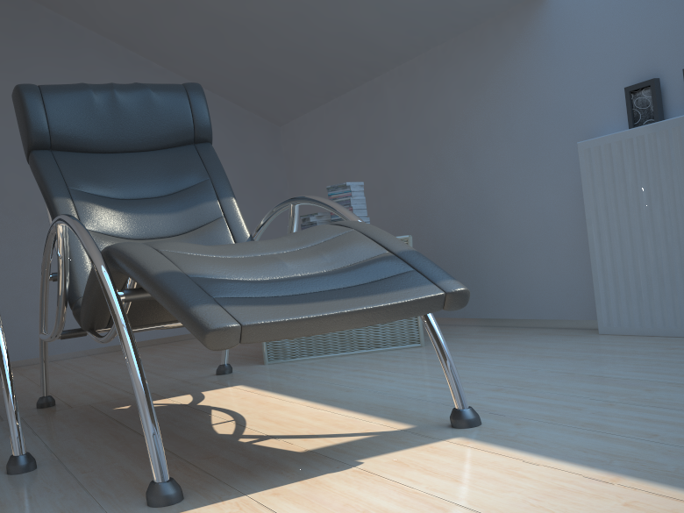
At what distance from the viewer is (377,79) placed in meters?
4.74

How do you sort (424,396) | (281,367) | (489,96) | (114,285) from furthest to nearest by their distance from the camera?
(489,96)
(281,367)
(424,396)
(114,285)

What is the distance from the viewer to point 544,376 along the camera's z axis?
8.03ft

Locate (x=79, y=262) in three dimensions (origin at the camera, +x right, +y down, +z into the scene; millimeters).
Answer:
(-861, 20, 2519)

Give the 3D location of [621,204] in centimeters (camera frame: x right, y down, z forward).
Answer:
(109, -20, 309)

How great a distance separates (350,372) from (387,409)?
0.82 metres

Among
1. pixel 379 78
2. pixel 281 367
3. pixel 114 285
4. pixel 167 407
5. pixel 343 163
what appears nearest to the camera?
pixel 114 285

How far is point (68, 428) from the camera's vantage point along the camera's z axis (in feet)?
8.22

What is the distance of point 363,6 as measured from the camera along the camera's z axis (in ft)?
13.3

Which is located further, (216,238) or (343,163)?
(343,163)

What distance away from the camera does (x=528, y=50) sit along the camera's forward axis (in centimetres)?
362

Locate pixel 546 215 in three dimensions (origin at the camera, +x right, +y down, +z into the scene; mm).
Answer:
(941, -188, 3627)

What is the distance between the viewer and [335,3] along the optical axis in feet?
13.4

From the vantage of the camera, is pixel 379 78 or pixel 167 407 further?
pixel 379 78

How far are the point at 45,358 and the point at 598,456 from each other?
2.16m

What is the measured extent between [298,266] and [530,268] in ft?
7.11

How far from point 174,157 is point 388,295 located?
5.39 feet

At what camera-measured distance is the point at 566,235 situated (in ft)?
11.6

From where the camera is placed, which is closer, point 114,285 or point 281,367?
point 114,285

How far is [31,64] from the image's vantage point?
16.9 ft

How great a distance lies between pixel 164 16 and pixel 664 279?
3348 millimetres

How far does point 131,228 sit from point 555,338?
180 centimetres

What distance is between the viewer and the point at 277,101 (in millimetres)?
5537
